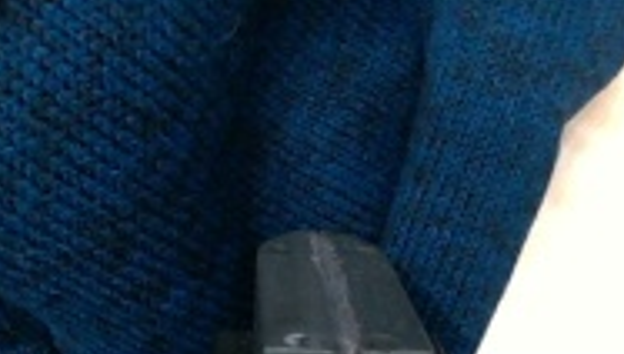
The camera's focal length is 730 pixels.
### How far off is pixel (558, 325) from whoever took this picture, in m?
~0.124 meters

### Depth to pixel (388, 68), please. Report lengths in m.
~0.126 meters

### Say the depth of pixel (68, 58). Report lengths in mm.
~104 millimeters

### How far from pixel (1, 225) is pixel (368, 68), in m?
~0.065 meters

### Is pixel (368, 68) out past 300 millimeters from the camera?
No

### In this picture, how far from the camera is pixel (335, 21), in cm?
~12.6 centimeters

